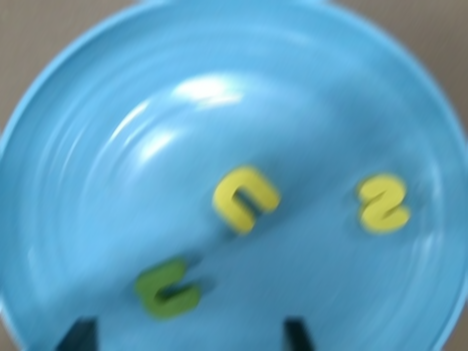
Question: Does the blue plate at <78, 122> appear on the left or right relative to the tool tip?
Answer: left

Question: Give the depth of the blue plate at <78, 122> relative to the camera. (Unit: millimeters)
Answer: The depth is 178 mm.

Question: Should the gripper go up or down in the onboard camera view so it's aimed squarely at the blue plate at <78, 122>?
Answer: Up, in the image.

